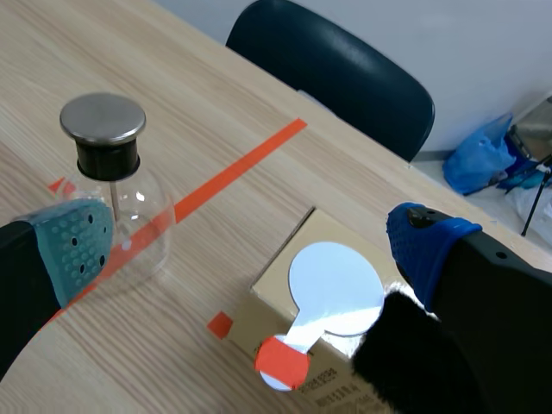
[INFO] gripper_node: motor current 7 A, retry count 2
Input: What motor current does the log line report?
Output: 7 A
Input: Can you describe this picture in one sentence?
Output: Two dark gripper fingers with teal and blue tips reach over a wooden table holding a clear glass container with a metal-topped lid and a cardboard box with a white round-ended object on it, with a dark chair behind.
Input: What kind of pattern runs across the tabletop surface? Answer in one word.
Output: Woodgrain
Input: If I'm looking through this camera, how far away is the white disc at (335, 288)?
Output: 23.6 cm
